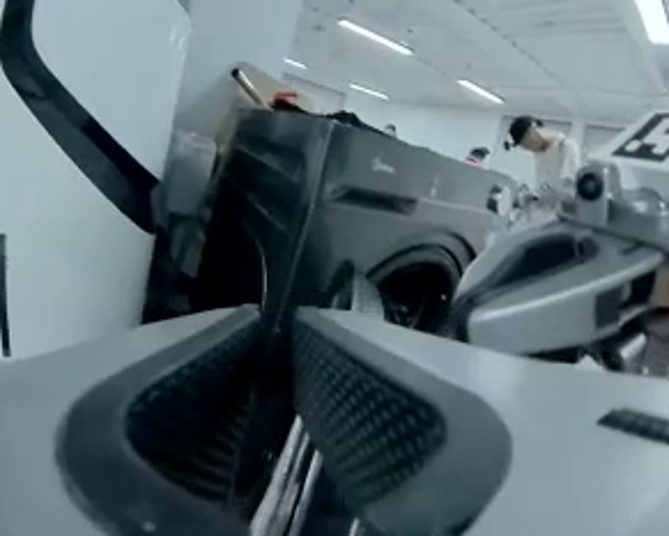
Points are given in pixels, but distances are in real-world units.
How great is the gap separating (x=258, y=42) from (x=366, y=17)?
2852 mm

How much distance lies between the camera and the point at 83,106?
342 mm

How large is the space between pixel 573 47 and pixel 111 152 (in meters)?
4.598

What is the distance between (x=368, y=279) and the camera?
66.5 cm

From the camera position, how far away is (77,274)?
16.98 inches

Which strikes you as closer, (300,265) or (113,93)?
(113,93)

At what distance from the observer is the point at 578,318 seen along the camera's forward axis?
15.2 centimetres

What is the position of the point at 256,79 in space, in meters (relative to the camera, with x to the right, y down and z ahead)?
(-0.420, -1.021, 1.669)

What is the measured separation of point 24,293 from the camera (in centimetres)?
38.5

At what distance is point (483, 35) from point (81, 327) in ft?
15.152

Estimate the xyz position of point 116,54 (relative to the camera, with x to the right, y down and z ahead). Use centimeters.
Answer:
(-29.2, -26.7, 33.9)

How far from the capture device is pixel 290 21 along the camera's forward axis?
1677 millimetres

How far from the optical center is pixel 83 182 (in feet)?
1.264

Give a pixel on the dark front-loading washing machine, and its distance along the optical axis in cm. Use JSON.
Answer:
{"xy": [378, 226], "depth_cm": 61.3}

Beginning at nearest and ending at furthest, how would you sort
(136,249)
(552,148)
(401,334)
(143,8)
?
1. (401,334)
2. (143,8)
3. (136,249)
4. (552,148)

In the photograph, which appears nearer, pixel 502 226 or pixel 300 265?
pixel 300 265

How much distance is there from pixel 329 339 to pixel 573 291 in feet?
0.380

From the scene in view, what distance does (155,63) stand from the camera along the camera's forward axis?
39.4 cm
